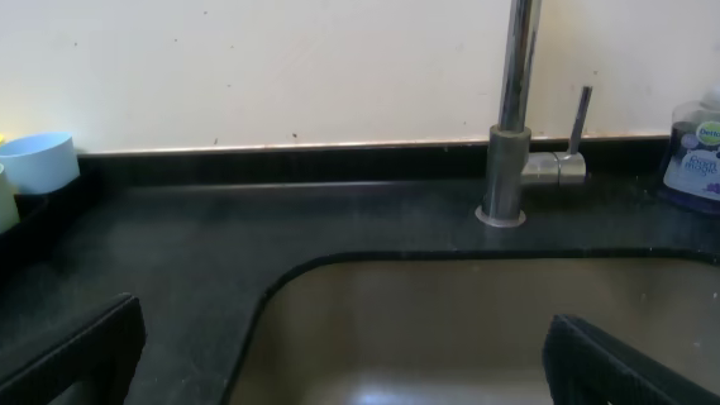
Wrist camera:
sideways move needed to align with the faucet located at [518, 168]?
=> right by 0.164 metres
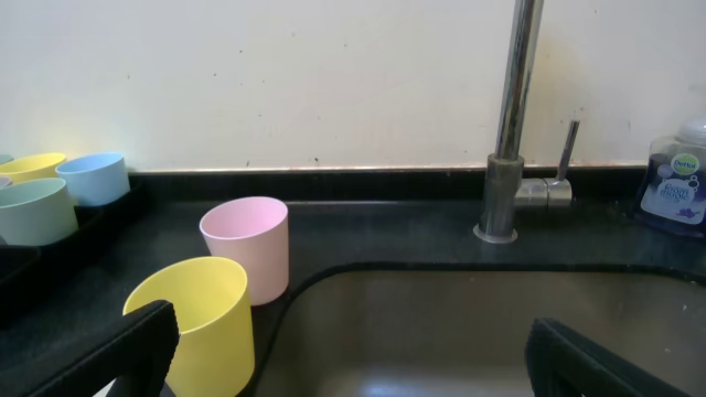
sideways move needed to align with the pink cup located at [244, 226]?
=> left by 0.111 metres
